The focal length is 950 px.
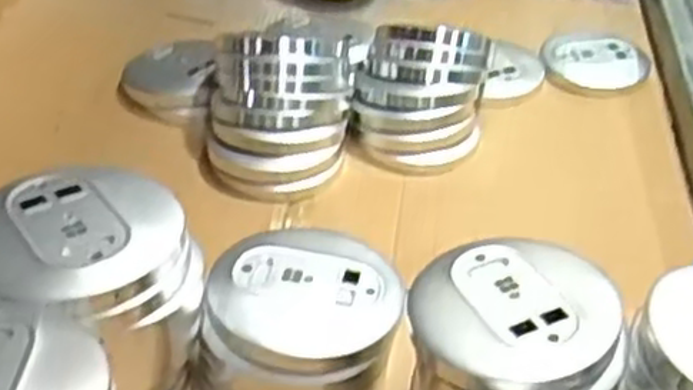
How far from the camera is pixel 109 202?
0.596m

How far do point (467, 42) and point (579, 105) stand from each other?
142 millimetres

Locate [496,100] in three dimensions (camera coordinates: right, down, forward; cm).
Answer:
(16.0, -10.0, 99.9)

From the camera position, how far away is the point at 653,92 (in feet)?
3.286

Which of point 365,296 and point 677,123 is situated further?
point 677,123

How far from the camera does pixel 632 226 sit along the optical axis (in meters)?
0.844

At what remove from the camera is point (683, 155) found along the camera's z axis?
3.051 feet

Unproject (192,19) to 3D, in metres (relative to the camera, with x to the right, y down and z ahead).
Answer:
(-0.177, -0.203, 1.122)

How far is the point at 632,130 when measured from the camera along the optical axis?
0.957m

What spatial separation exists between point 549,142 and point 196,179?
352mm

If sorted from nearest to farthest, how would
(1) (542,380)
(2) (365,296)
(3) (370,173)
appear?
(1) (542,380)
(2) (365,296)
(3) (370,173)

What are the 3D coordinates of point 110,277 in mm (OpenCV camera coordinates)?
(-134, 48, 554)

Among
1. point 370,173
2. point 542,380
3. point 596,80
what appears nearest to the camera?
point 542,380

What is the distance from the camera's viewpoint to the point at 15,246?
56.1 centimetres

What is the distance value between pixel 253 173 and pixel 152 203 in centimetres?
30.8

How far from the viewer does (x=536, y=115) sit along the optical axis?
98.2cm

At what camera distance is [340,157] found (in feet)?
3.050

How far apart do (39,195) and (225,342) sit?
0.147 m

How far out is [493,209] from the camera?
0.885 m

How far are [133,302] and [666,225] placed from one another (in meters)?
0.497

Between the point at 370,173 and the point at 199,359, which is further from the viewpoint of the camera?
the point at 370,173

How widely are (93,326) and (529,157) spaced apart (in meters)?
0.513

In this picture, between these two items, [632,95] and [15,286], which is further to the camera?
[632,95]
